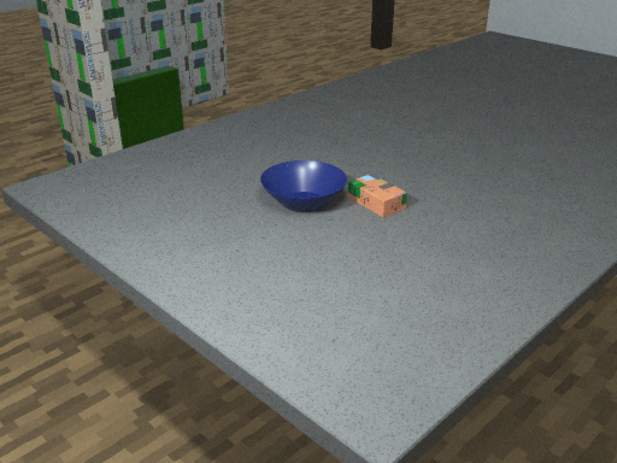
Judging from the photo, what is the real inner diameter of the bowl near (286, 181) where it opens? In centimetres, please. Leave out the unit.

12.7

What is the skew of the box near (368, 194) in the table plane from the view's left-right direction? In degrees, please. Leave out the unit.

53

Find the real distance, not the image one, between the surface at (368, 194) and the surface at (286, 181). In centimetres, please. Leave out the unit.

13.5

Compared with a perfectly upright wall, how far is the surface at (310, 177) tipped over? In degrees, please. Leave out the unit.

41

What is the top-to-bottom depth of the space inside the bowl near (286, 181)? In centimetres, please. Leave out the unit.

3.9

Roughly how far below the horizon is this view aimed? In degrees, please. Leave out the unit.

30

